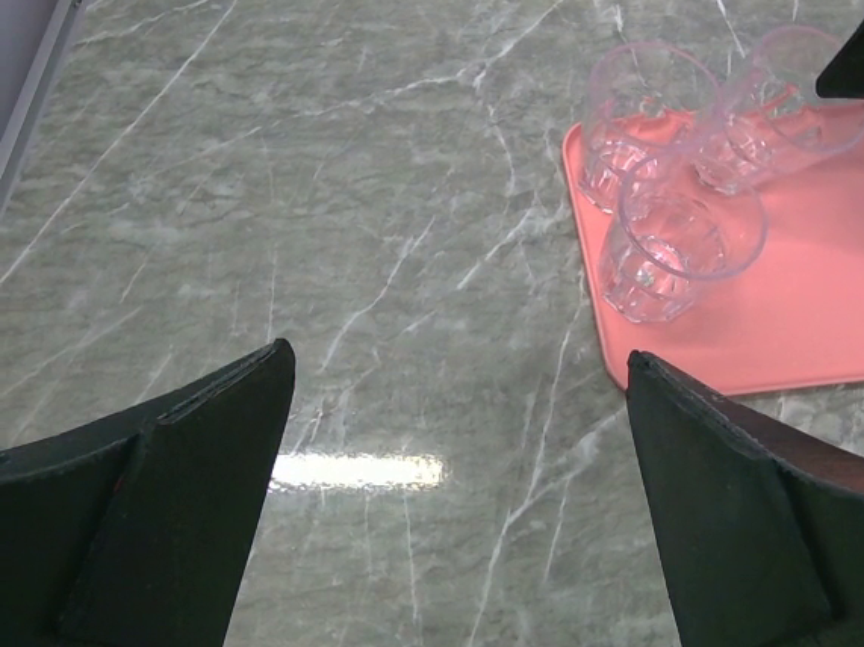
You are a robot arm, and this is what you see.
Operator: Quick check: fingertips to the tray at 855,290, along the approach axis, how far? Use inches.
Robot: about 7.3 inches
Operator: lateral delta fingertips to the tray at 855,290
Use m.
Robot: right 0.267 meters
